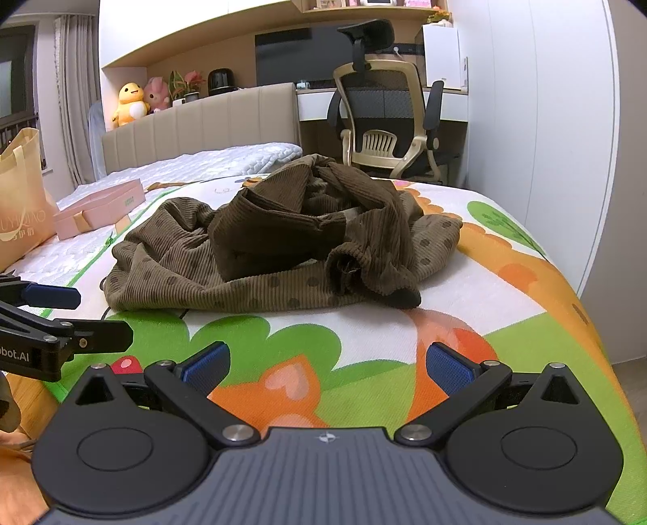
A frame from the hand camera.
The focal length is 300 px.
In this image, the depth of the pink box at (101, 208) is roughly 0.53 m.
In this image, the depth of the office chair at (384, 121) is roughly 1.36 m.
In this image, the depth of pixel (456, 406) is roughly 0.06 m.
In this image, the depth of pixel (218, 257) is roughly 0.28 m.
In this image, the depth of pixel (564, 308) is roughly 0.22 m.
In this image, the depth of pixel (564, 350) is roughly 0.17 m.
